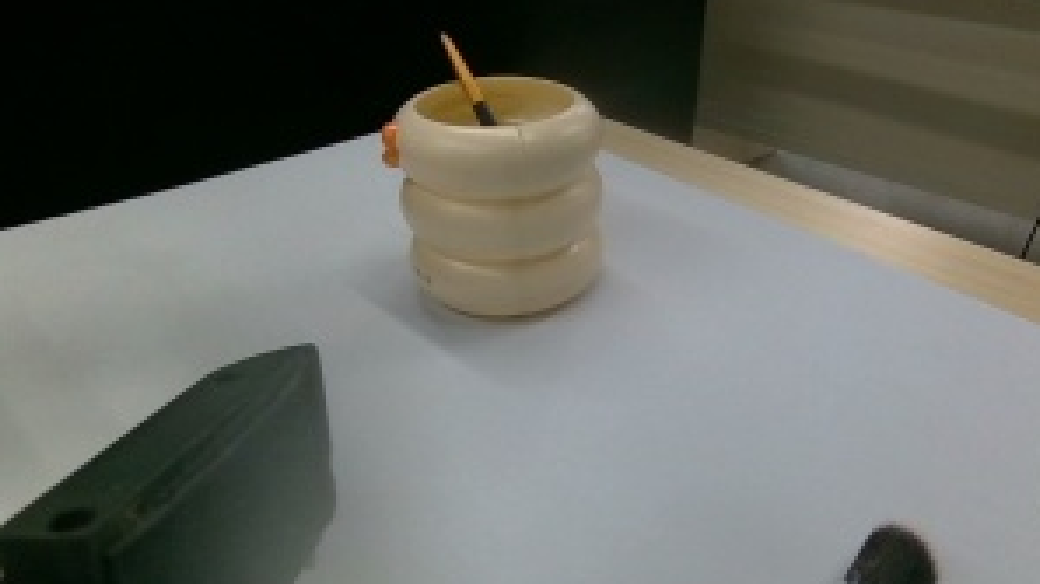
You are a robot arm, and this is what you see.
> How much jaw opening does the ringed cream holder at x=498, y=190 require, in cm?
Somewhere near 9.7 centimeters.
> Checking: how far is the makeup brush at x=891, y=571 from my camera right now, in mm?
It's roughly 239 millimeters from the lens.
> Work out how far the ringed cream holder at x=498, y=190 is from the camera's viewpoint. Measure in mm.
Its depth is about 340 millimeters.
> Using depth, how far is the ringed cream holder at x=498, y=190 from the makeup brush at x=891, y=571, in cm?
They're about 22.1 centimeters apart.
